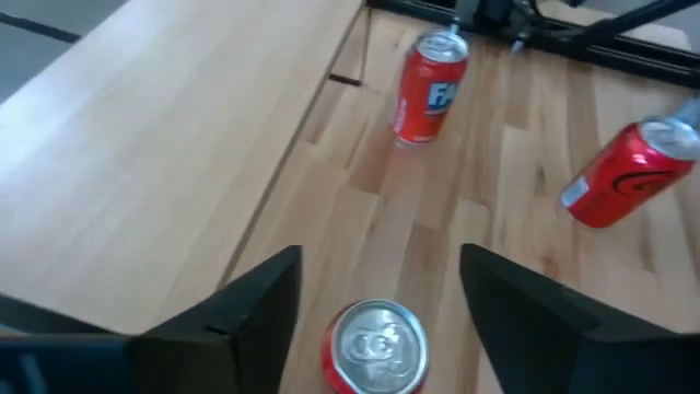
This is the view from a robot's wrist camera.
| the red can at [439, 54] measured length | 13.1 cm |
| deeper of the soda can at [375, 343] and the red can at [439, 54] | the red can |
| the red can at [439, 54] physical width | 6.3 cm |
